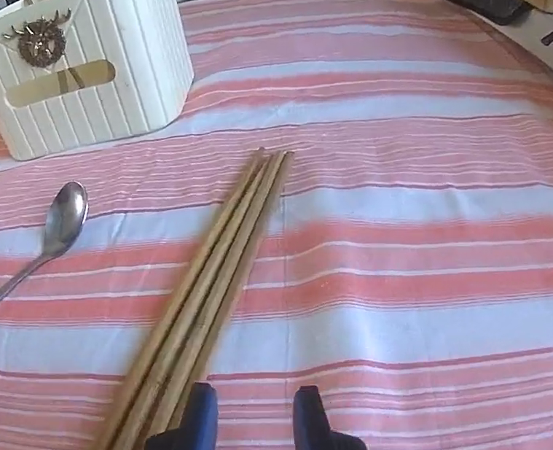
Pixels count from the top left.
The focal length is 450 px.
Taking depth into account, the spot at column 292, row 204 and the long wooden chopsticks at pixel column 213, row 270 are 59 millimeters apart.
Taking depth into account, the spot at column 178, row 23 and the spot at column 251, row 314 are 279 millimeters apart.
Taking depth into account, the spot at column 199, row 20 and the spot at column 492, row 313 are 551 millimeters apart.
